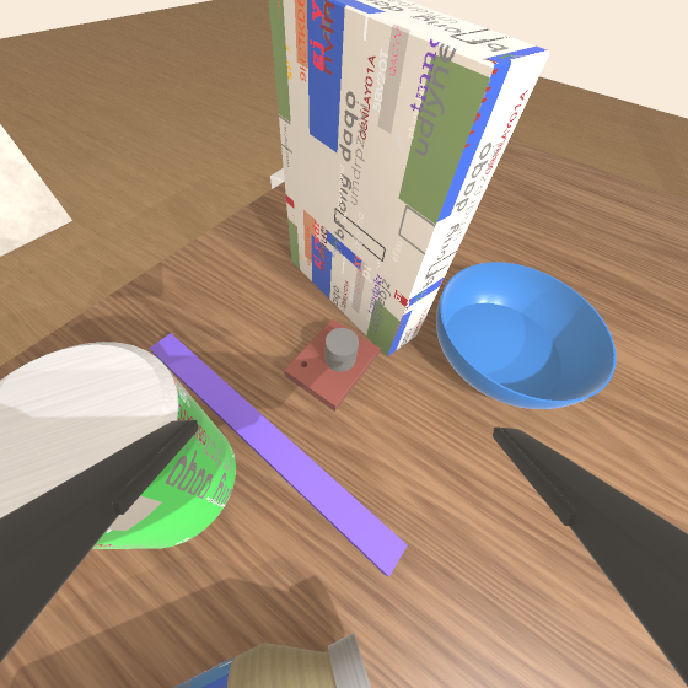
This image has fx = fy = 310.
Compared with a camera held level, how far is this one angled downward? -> approx. 57 deg
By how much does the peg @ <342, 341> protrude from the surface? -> approx. 1 in
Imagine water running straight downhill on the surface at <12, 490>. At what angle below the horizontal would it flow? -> approx. 0 deg
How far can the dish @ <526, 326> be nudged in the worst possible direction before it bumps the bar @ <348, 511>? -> approx. 4 in
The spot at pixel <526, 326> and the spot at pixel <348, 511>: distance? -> approx. 9 in
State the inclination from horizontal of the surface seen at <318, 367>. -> approx. 1 deg
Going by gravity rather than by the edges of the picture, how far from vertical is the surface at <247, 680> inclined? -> approx. 38 deg
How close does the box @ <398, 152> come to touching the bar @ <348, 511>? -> approx. 4 in
